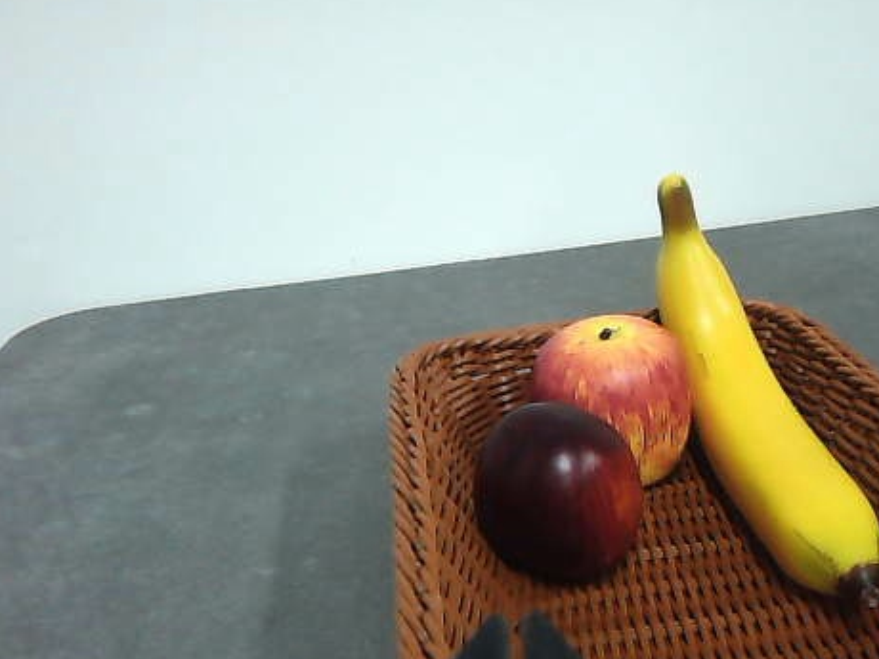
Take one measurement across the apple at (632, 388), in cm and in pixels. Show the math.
Actual size ≈ 7.1 cm
Opposite edges: (558, 329), (689, 434)
Apparent size = √((689 − 558)² + (434 − 329)²) = 168 px
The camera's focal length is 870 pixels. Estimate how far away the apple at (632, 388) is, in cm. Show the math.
Depth = focal length × actual size / apparent size = 870 × 7.1 / 168 = 36.8 cm
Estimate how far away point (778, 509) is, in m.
0.307
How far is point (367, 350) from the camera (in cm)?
57.0
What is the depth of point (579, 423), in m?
0.316
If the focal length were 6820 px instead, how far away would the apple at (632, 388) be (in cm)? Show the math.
Depth = focal length × actual size / apparent size = 6820 × 7.1 / 168 = 288.2 cm
